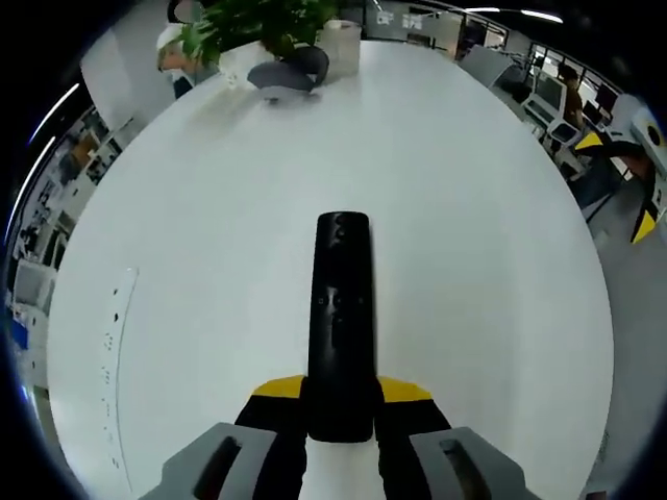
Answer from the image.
**Question:** The long black remote control width (inches)?
**Answer:** 1.4

